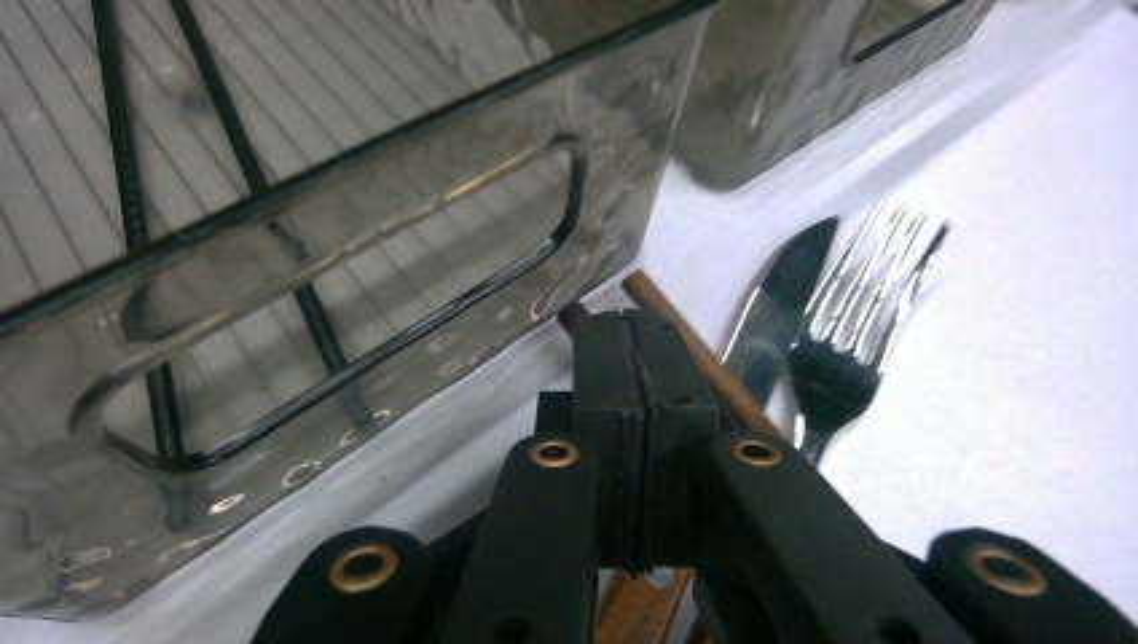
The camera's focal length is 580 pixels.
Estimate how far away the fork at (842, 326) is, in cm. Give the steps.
Physical span ≈ 2.5 cm
Edge pixels: (805, 310), (891, 348)
Apparent span = √((891 - 805)² + (348 - 310)²) = 94 px
Distance from the camera = focal length × physical span / apparent span = 580 × 2.5 / 94 = 15.4 cm
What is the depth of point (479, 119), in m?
0.08
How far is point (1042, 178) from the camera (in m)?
0.20
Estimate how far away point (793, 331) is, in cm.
15.3
